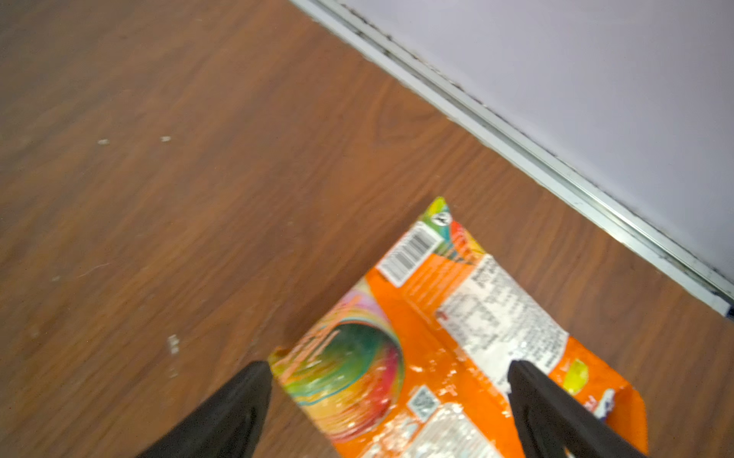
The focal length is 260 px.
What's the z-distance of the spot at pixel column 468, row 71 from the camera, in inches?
8.9
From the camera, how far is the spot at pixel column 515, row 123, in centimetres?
23.1
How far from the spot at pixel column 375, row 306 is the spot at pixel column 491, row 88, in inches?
7.9
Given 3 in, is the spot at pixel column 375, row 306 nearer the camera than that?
No.
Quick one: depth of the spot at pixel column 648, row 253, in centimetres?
19.5
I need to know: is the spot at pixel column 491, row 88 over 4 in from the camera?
Yes.
